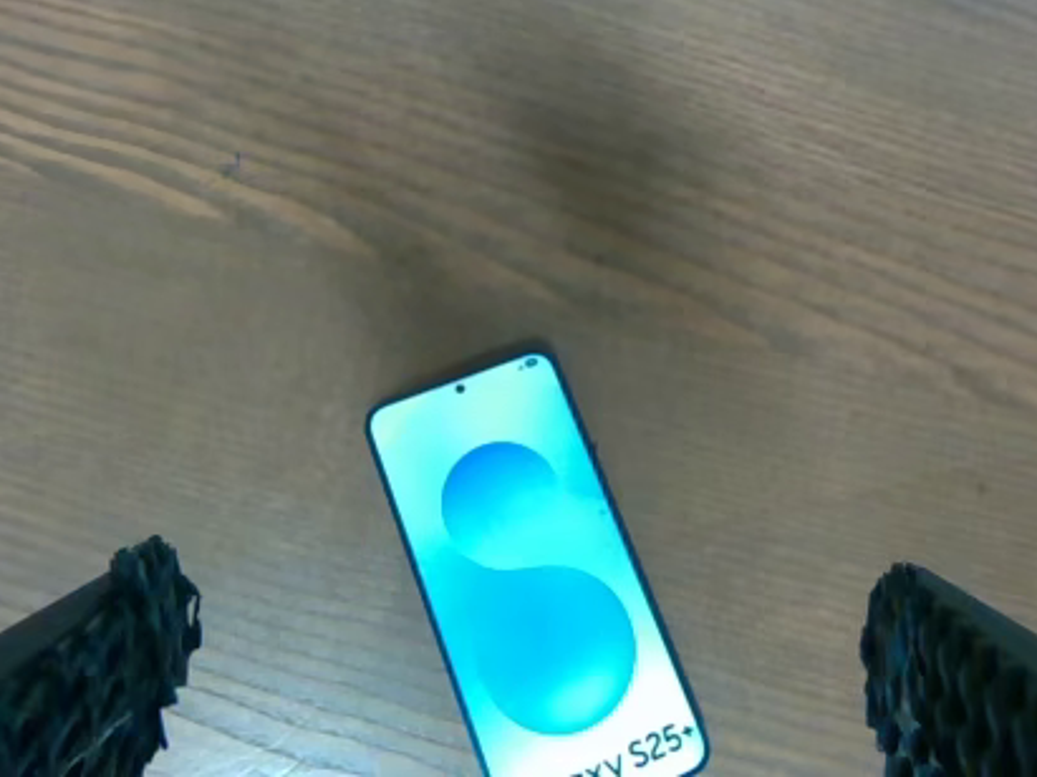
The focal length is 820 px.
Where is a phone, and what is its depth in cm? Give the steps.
Pixel: (581, 710)
Opposite edges: (435, 628), (629, 550)
Span in pixels = sqrt((629 - 435)^2 + (628 - 550)^2) = 209 px
Physical span ≈ 7.3 cm
Distance = focal length * physical span / span in pixels = 820 * 7.3 / 209 = 28.6 cm
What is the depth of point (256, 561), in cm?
28.6
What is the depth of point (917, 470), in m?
0.32
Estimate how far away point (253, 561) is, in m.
0.29
